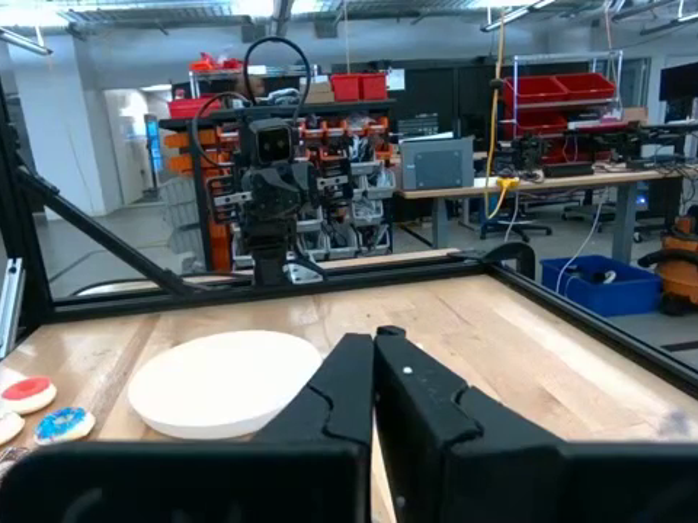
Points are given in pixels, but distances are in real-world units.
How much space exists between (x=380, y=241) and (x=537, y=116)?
2.420 m

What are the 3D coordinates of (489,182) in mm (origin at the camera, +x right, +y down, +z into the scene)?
(684, -387, 2339)

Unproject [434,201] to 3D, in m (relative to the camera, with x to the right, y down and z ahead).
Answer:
(0.452, -0.322, 2.544)

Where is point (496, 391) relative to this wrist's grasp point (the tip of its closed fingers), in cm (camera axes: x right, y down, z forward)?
(13.5, 10.4, 34.2)

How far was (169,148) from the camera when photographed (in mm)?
2433

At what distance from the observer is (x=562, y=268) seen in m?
2.809

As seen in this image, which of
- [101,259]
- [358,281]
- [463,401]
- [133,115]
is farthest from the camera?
[133,115]

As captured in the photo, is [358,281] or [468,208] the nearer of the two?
[358,281]

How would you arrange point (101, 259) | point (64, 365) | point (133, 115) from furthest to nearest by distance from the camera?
point (133, 115), point (101, 259), point (64, 365)

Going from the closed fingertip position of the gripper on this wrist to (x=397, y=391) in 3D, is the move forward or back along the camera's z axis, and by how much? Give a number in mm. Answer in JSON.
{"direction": "back", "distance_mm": 30}

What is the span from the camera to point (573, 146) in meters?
3.908

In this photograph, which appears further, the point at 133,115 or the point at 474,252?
the point at 133,115

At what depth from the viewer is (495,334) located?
568mm

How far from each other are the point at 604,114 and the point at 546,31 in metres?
1.257

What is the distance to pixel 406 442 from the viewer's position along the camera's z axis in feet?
0.252

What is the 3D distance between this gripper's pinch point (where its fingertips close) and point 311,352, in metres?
0.408

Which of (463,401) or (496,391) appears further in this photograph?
(496,391)

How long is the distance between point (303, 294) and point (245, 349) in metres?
0.214

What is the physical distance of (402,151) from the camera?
2.241m

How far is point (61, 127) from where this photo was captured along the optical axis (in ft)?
14.627

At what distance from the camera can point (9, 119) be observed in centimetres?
62.1

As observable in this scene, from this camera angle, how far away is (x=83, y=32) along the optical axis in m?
4.431

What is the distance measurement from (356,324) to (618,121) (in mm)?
3987

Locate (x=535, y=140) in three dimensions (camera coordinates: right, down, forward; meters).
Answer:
(1.128, -0.734, 2.900)

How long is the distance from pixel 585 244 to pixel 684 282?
3.386 ft

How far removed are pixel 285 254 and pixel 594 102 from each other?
4.038 metres

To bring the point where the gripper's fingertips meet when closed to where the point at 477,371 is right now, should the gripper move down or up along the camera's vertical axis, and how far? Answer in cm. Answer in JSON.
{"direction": "down", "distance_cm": 9.4}
